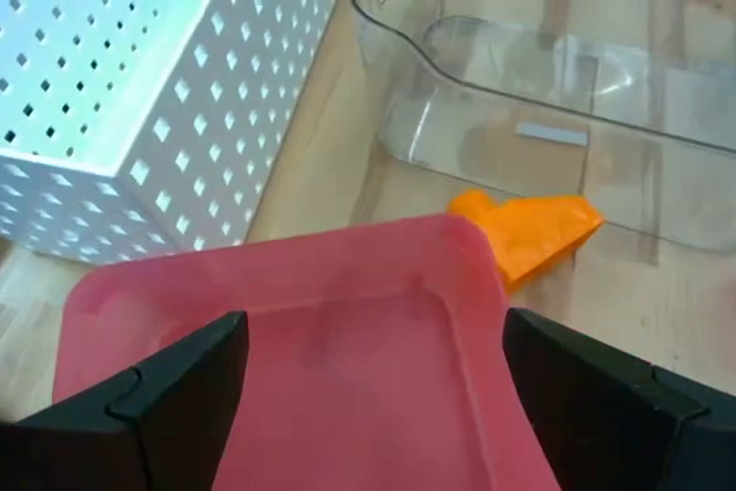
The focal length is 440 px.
Along the approach vector, what's the offset from the TCP to the white perforated basket at [97, 109]? 0.232 meters
fingertips—the pink tray at [382, 411] distance? 0.131 meters
By how much, and which way, is the white perforated basket at [97, 109] off to the side of the gripper? 0.184 meters to the left
In the wrist image, what vertical offset does the white perforated basket at [97, 109] have from the end effector's pointing axis? 0.043 meters up
